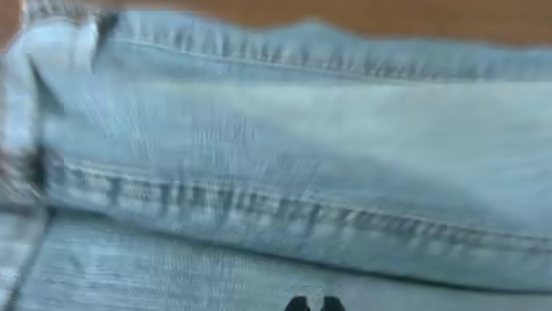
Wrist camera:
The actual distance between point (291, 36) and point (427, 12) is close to 7.5 centimetres.
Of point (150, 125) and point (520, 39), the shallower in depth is point (150, 125).
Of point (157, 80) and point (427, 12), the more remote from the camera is point (427, 12).
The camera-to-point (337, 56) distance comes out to 19.7 centimetres.
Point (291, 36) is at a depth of 19.9 centimetres.
